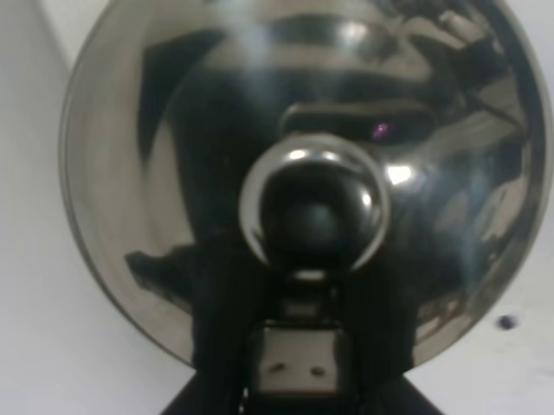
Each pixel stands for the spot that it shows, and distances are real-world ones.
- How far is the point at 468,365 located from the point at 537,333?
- 4.1 cm
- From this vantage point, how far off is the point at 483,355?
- 24.7 cm
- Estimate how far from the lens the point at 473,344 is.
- 24.6 cm
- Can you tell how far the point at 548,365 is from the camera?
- 23.3 cm
